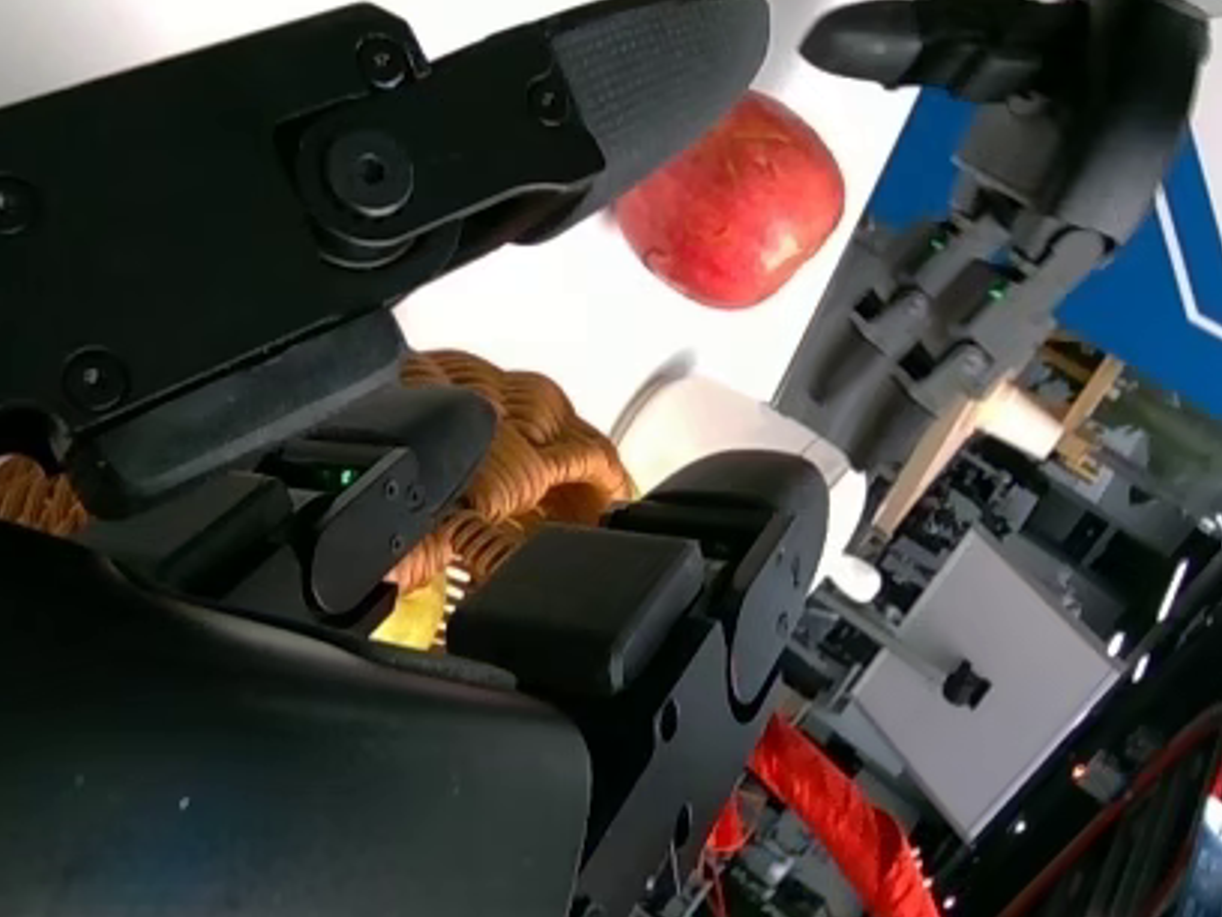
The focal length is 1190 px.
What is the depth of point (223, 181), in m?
0.079
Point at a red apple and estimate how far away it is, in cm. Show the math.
Position in the image: (738, 211)
Endpoints: (661, 275), (822, 145)
Span in the image = sqrt((822 - 661)**2 + (275 - 145)**2) = 207 px
Actual span ~ 7.1 cm
Distance = focal length * actual span / span in the image = 1190 * 7.1 / 207 = 40.8 cm
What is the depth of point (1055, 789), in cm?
566.3
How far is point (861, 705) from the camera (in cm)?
193.6
